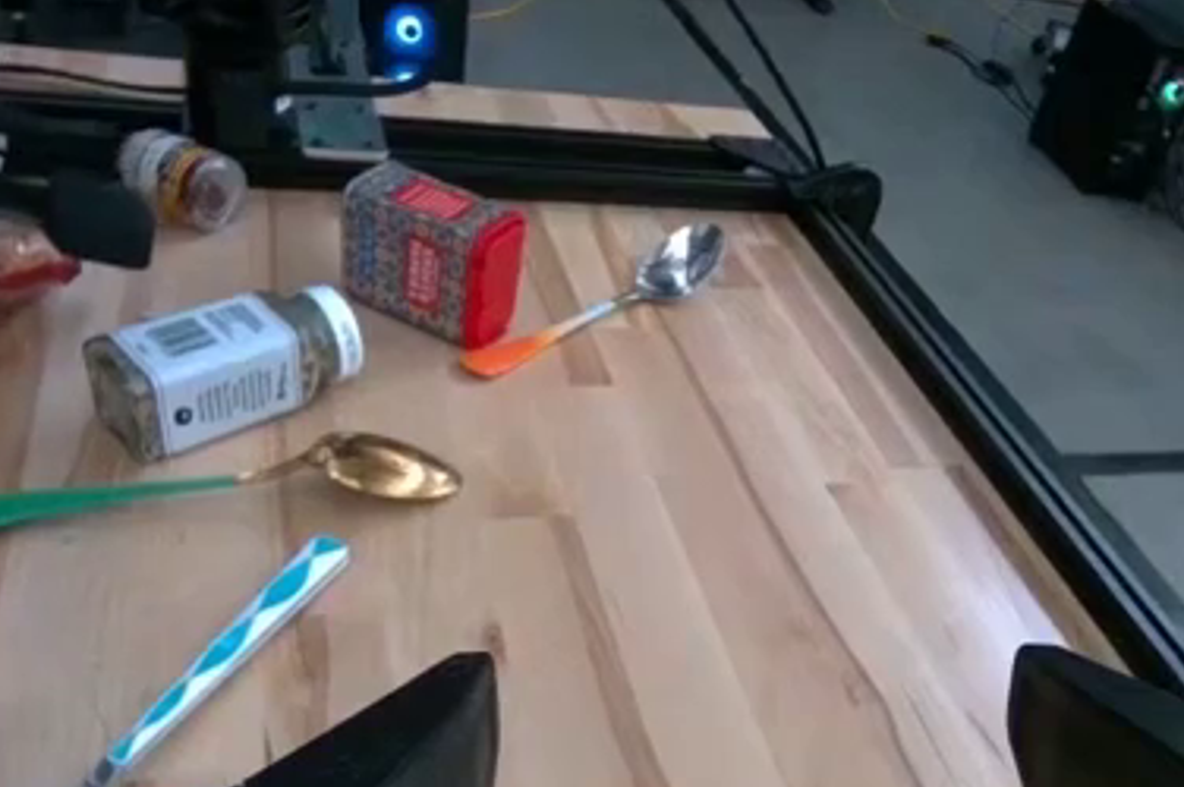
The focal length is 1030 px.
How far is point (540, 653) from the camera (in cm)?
40.0
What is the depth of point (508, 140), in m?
0.697
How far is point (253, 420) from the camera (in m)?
0.453
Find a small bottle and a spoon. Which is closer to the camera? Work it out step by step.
Small bottle: at (206, 369), depth: about 42.0 cm
Spoon: at (681, 259), depth: about 60.1 cm
Depths: 42.0 < 60.1
Closer: small bottle
